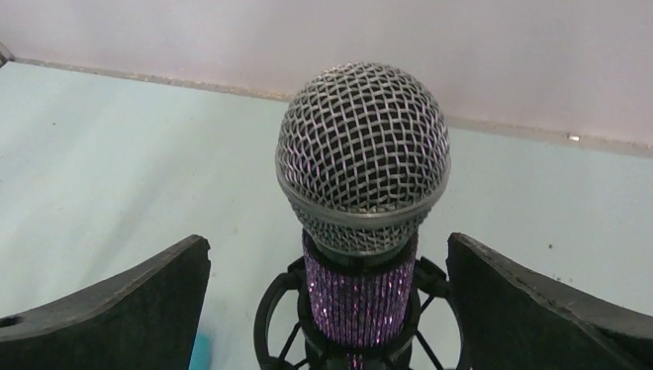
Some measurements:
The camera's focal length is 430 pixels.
How far is point column 472, row 229 located from point column 567, row 217? Answer in centimeters. Answer in JSON.
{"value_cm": 9.2}
Depth of point column 423, row 65 from the viewer? Answer in centimeters. Answer in JSON.
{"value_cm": 48.2}
distance point column 490, row 51 and point column 592, row 104
Answer in centimeters. Answer in JSON.
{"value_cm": 12.5}
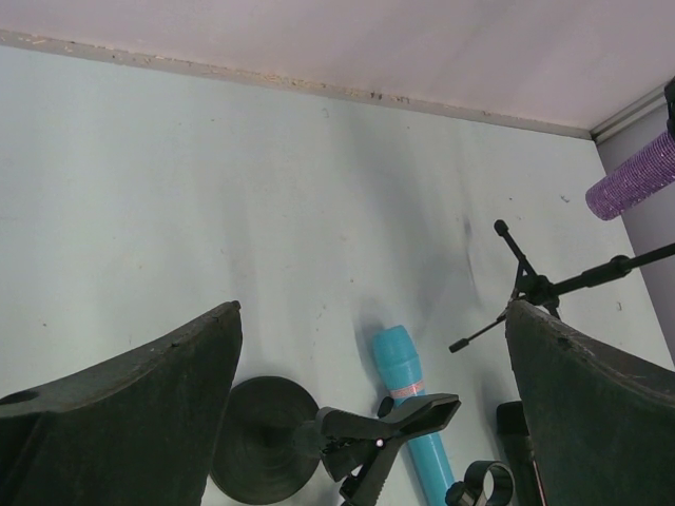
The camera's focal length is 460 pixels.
How far is point column 416, row 312 located from point column 372, row 82? Answer in centimeters. Answer in JSON.
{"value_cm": 32.3}
Depth of point column 575, row 238 from the viewer? Answer in centimeters. Answer in JSON.
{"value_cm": 71.5}
distance point column 327, row 452 and point column 627, row 147
Answer in centimeters. Answer in JSON.
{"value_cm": 88.3}
